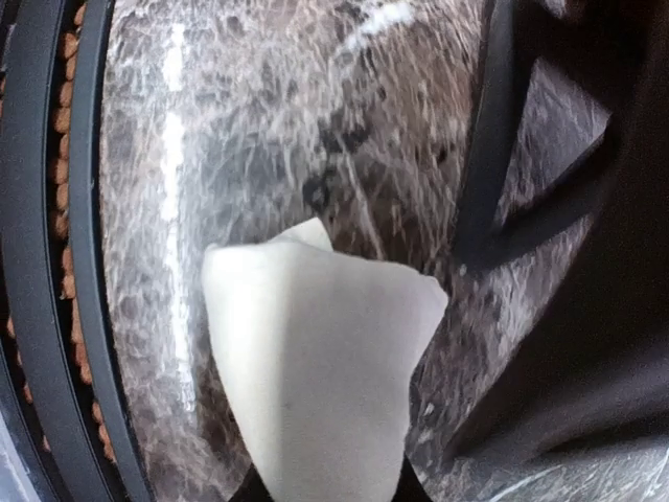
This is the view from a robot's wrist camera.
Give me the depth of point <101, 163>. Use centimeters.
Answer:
8.1 centimeters
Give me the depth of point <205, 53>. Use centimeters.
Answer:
8.1 centimeters
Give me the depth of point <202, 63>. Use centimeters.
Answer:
8.1 centimeters
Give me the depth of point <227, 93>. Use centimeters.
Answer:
8.4 centimeters
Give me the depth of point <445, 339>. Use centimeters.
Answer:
10.7 centimeters
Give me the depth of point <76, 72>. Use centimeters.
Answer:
7.5 centimeters
